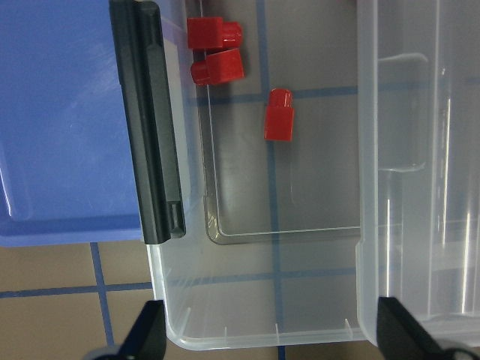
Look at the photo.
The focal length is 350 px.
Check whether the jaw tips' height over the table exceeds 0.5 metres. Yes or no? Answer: No
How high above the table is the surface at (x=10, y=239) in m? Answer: About 0.027 metres
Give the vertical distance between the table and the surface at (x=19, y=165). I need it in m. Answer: About 0.000 metres
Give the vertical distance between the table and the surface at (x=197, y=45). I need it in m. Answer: About 0.035 metres
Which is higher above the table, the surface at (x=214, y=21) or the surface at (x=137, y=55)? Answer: The surface at (x=137, y=55)
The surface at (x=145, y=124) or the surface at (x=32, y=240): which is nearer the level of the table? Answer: The surface at (x=32, y=240)
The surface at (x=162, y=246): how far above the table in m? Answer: About 0.170 metres
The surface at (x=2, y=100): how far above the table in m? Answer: About 0.000 metres
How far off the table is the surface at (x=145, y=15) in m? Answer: About 0.168 metres
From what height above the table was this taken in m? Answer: About 0.426 metres
